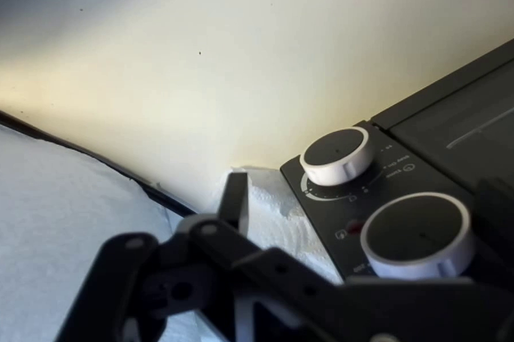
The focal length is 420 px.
Operator: Planning a pinch grasp: is the top knob seen at [336, 159] narrower than the 2 inches finger gap? (yes/no)
Robot: yes
Operator: Estimate how far from the lens the top knob seen at [336, 159] is. (in inches)
Robot: 8.8
